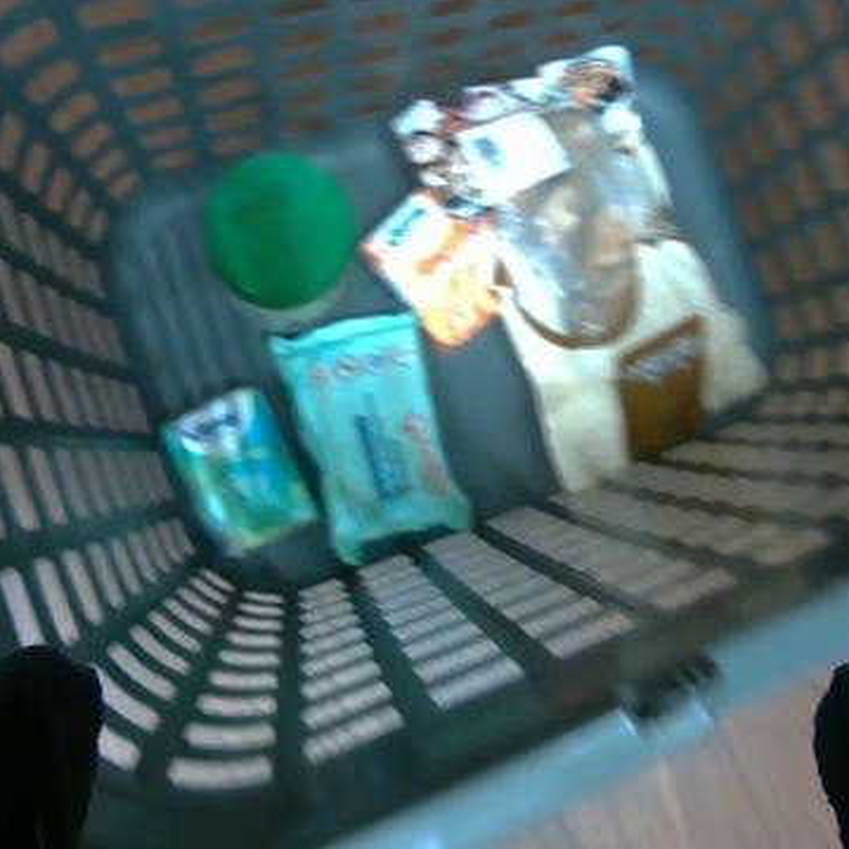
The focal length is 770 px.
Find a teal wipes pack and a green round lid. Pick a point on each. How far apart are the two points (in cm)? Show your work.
Teal wipes pack: pixel (351, 365), depth ~ 40.4 cm
Green round lid: pixel (277, 221), depth ~ 33.9 cm
Offset across the image ~ 6.3 cm
Depth offset = 40.4 - 33.9 = 6.5 cm
Straight-line distance = sqrt(offset across the image**2 + depth offset**2) = sqrt(6.3**2 + 6.5**2) = 9.1 cm
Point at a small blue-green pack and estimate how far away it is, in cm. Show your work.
Pixel: (225, 445)
Opposite edges: (207, 405), (271, 539)
Apparent size = sqrt((271 - 207)**2 + (539 - 405)**2) = 148 px
Real size ~ 7.5 cm
Depth = focal length * real size / apparent size = 770 * 7.5 / 148 = 39.0 cm
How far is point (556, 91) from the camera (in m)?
0.43
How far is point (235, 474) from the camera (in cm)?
38.1
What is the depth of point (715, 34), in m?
0.41
